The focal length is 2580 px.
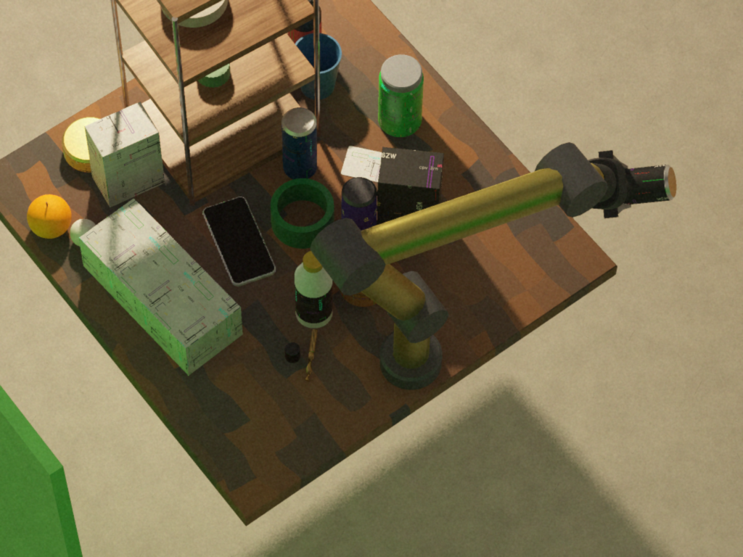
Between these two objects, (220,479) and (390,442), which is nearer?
(220,479)

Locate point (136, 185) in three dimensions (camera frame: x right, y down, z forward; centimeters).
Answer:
(-36.0, -14.3, 395.6)

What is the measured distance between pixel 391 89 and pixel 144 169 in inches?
15.54

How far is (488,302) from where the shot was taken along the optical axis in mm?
3894

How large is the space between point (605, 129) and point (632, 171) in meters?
1.29

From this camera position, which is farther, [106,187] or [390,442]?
[390,442]

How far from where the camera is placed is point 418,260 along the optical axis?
12.894 ft

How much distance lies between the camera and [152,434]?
4730 millimetres

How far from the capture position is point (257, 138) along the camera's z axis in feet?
13.18

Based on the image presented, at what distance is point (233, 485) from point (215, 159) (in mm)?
551

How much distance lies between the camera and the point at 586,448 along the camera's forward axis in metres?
4.73

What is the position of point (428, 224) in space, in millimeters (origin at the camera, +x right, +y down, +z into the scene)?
(76, -72, 3452)

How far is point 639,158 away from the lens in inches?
198.33

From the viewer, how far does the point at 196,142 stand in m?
3.84

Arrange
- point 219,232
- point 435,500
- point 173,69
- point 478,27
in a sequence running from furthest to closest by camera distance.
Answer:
point 478,27, point 435,500, point 219,232, point 173,69

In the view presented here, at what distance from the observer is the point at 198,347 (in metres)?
3.78

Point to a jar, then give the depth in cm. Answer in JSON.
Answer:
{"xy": [400, 96], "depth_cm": 393.4}

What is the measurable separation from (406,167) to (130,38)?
1.48 metres
